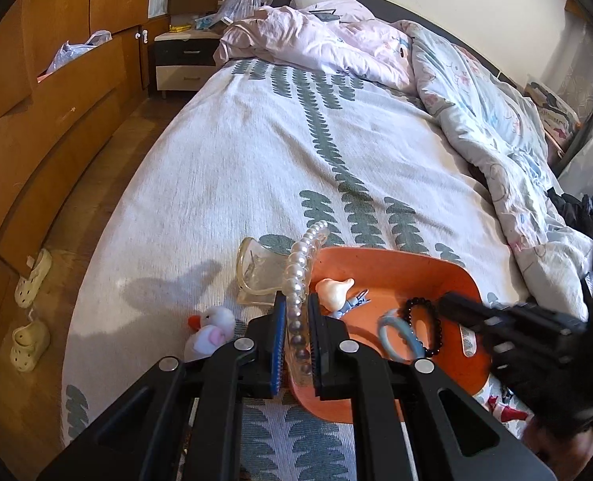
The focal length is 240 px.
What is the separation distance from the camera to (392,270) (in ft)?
0.79

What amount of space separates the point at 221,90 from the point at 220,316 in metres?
0.53

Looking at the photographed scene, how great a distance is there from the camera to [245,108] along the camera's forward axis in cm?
41.8

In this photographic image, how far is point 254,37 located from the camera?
0.60 meters

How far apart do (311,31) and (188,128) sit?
55.8cm

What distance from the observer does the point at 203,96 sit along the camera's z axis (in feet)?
1.57

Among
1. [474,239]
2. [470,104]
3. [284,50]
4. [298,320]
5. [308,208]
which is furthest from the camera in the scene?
[470,104]

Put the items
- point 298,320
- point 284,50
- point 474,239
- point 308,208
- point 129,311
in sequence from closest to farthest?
point 298,320
point 129,311
point 308,208
point 474,239
point 284,50

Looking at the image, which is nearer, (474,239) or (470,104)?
(474,239)

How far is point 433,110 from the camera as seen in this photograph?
651 millimetres

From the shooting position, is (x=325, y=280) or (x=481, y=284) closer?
(x=325, y=280)

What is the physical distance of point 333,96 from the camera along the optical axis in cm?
55.5

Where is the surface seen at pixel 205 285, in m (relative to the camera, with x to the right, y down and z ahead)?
(-0.088, 0.044, 0.223)

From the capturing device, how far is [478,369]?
6.68 inches

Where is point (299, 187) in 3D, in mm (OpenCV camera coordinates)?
(4, -73, 333)

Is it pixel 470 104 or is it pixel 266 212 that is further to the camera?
pixel 470 104

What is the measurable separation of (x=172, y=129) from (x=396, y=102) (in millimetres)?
617

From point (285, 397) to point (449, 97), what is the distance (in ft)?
3.24

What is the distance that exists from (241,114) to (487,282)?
521 millimetres

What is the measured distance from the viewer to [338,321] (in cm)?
9.6

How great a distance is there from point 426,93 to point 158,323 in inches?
38.18

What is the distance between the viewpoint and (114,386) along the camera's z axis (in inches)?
5.78

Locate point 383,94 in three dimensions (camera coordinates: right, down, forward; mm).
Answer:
(284, -471, 653)
